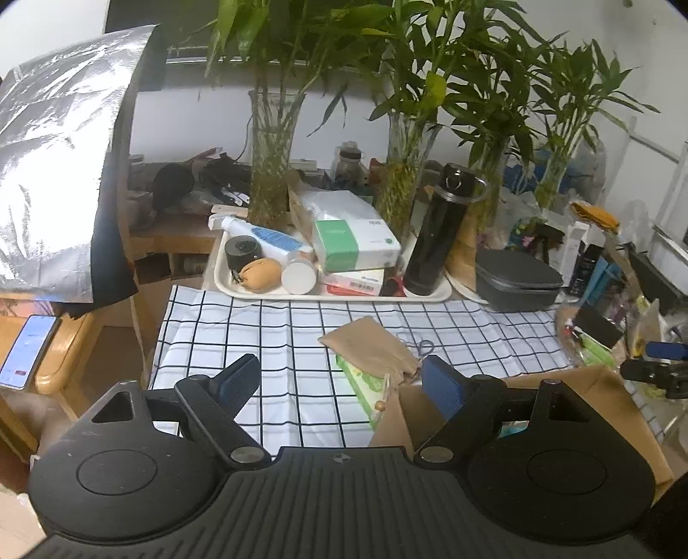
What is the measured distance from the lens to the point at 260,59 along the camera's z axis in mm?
416

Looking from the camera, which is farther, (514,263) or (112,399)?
(514,263)

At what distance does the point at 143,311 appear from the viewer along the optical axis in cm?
69.6

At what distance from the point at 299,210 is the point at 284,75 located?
0.25m

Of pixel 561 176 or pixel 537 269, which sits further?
pixel 561 176

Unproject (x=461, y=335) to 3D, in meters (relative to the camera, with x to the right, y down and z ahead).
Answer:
(0.205, 0.082, 0.516)

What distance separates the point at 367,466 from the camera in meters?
0.06

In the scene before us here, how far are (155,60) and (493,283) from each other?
84.0 centimetres

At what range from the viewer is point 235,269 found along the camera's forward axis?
1.693ft

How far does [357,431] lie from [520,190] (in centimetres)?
113.4

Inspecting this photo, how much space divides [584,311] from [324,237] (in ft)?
1.93

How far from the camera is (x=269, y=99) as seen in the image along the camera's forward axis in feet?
1.54

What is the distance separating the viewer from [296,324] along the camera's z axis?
0.47 meters

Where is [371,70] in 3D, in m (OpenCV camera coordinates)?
(0.054, -0.395, 0.483)

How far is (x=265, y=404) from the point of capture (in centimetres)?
35.1

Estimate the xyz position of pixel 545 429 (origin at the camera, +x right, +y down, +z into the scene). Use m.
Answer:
(0.050, 0.035, 0.061)

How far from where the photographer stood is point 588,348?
494mm

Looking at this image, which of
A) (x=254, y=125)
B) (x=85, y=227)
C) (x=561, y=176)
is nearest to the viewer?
(x=85, y=227)

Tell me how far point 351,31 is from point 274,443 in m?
0.57

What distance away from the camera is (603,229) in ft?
2.35

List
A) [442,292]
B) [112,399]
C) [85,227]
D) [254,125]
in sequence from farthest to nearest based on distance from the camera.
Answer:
[442,292] → [254,125] → [85,227] → [112,399]

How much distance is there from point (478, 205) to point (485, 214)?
3.6 centimetres

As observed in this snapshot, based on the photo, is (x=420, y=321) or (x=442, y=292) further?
(x=442, y=292)
